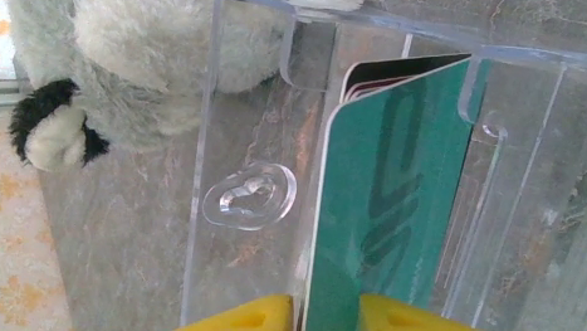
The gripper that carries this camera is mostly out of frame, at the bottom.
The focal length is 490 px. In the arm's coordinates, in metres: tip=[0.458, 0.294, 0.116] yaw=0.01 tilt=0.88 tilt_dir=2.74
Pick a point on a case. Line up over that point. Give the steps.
Case: pixel (585, 249)
Spot straight below the gripper: (543, 216)
Gap right in the picture ~ 0.013 m
Gap up in the picture ~ -0.007 m
Picture right, in the arm's axes = (cos(yaw), sin(yaw)) = (cos(0.01), sin(0.01)) = (1.000, 0.010)
Picture up, in the arm's axes = (-sin(yaw), cos(yaw)) = (-0.010, 1.000)
Move = gap right * picture right + gap up * picture up = 0.013 * (1.000, 0.010) + (-0.007) * (-0.010, 1.000) = (0.013, -0.007) m
Target = tip + move = (0.458, 0.294) + (0.013, -0.007) = (0.471, 0.287) m
Distance to move = sqrt(0.013**2 + (-0.007)**2) = 0.015 m
Already lined up (within 0.02 m)? 0.015 < 0.02, so yes
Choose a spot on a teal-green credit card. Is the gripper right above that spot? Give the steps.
Teal-green credit card: pixel (397, 144)
Spot straight below the gripper: (543, 216)
Gap right in the picture ~ 0.011 m (measured in the arm's xy plane; from this camera angle, the point appears left of the landing spot)
Gap up in the picture ~ 0.035 m
Picture right, in the arm's axes = (cos(yaw), sin(yaw)) = (cos(0.01), sin(0.01)) = (1.000, 0.010)
Picture up, in the arm's axes = (-sin(yaw), cos(yaw)) = (-0.010, 1.000)
Move = gap right * picture right + gap up * picture up = 0.011 * (1.000, 0.010) + 0.035 * (-0.010, 1.000) = (0.011, 0.035) m
Target = tip + move = (0.458, 0.294) + (0.011, 0.035) = (0.469, 0.329) m
Distance to move = sqrt(0.011**2 + 0.035**2) = 0.037 m
Lined up (within 0.02 m)? 0.037 >= 0.02, so no
